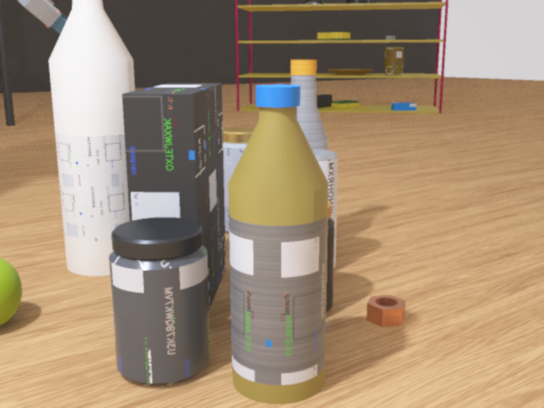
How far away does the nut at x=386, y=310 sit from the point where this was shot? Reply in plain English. 55.2 centimeters.
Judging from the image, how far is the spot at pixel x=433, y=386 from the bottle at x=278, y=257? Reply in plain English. approx 16.0 centimeters
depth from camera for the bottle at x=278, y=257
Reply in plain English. 40.9 centimeters from the camera.
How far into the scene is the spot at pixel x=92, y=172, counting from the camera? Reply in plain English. Maybe 65.8 centimeters.
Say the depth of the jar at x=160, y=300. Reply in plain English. I'd estimate 43.7 centimeters.
